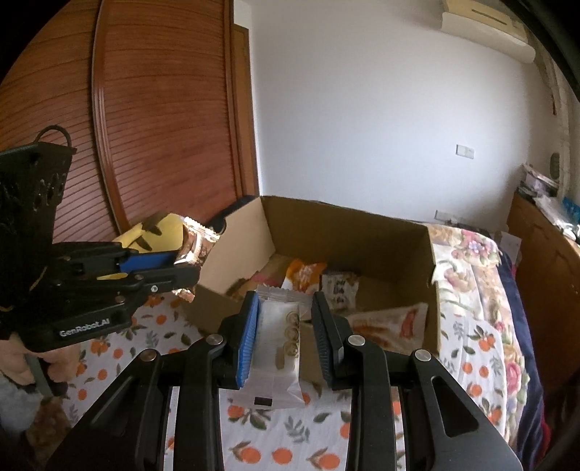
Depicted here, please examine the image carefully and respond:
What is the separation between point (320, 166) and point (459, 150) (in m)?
1.281

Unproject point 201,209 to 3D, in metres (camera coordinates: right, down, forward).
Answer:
(-0.397, -0.146, 1.006)

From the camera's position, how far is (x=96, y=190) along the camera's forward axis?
551 mm

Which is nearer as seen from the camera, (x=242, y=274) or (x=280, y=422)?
(x=280, y=422)

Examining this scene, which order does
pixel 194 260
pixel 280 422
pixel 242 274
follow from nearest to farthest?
pixel 194 260 → pixel 280 422 → pixel 242 274

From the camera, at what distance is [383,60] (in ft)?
3.945

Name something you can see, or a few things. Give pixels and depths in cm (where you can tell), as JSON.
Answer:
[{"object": "white snack packet", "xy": [277, 347], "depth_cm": 9.9}, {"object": "floral bedspread", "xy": [482, 290]}, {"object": "wooden sliding door", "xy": [163, 108], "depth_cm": 66.9}]

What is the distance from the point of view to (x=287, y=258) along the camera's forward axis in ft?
1.475

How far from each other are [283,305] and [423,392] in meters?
0.080

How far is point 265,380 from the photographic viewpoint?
9.1 centimetres

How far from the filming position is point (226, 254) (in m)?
0.343

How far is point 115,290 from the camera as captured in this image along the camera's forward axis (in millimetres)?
102

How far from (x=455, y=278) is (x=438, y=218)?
119.4cm

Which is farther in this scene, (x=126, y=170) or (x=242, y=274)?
(x=126, y=170)

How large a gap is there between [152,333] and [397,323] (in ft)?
1.129

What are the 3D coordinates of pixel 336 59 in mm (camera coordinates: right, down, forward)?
(436, -1503, 1364)

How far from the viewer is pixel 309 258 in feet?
1.411

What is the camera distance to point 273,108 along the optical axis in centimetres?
186.4
